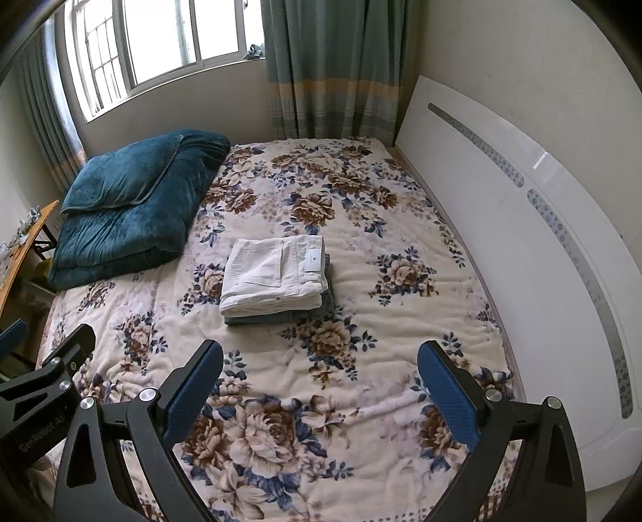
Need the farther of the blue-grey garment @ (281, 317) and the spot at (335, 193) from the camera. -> the spot at (335, 193)
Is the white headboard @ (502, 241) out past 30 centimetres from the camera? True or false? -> true
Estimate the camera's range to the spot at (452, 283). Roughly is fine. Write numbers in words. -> sixty-eight centimetres
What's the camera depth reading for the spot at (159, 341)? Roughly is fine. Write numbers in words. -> fifty-six centimetres
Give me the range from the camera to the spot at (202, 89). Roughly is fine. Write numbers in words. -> one hundred three centimetres
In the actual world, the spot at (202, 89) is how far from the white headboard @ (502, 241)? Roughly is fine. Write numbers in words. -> one hundred sixty-three centimetres
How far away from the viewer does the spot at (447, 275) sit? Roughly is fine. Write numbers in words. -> sixty-nine centimetres
